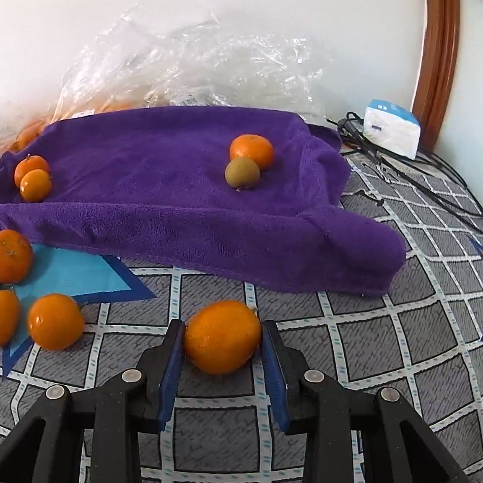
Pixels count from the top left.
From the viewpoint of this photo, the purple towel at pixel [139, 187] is 8.2 inches away.
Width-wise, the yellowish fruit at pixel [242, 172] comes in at 1.1 inches.
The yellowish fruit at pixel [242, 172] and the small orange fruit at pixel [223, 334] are 5.3 inches apart.
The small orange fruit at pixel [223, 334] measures 1.4 inches across.
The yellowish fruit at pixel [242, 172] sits 7.5 inches from the camera.
